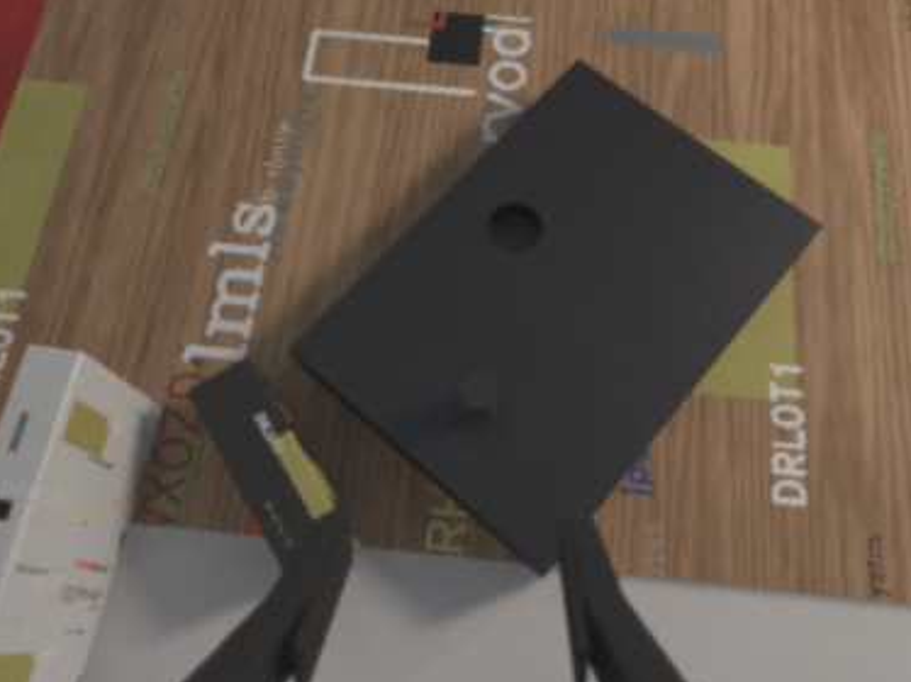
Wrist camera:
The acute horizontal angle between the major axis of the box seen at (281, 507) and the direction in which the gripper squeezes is 57°.
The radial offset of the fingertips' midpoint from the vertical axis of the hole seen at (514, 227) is 5.4 inches.
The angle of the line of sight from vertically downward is 19°.
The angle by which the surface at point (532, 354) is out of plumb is 90°.
